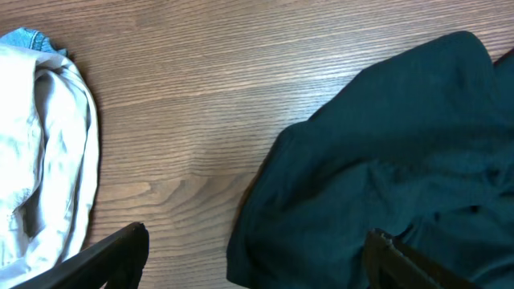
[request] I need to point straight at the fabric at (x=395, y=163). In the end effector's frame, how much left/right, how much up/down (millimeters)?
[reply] right 136 / down 56
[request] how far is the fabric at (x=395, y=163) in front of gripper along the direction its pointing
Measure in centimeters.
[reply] 15.1
